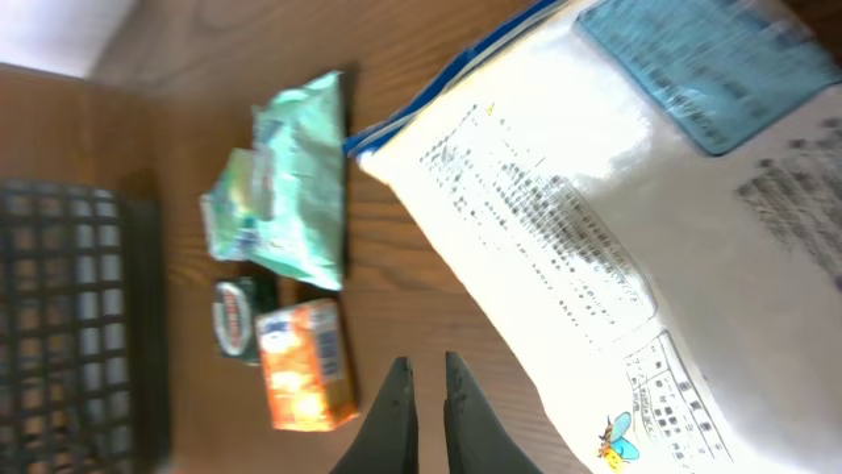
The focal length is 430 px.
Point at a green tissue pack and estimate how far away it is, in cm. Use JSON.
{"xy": [272, 204], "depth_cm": 24.6}
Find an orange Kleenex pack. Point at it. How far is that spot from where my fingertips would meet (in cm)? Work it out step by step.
Where the fingertips would meet: at (416, 391), depth ≈ 9.5 cm
Orange Kleenex pack: at (299, 333), depth ≈ 24.9 cm
Forward = object depth - fingertip depth = 24.9 - 9.5 = 15.4 cm
Right of the fingertips ≈ -6.9 cm
Down from the fingertips ≈ 2.3 cm
Distance = √(forward² + right² + down²) = √(15.4² + (-6.9)² + 2.3²) = 17.0 cm
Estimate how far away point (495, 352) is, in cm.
19.2
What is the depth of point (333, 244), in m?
0.25
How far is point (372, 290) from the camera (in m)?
0.25
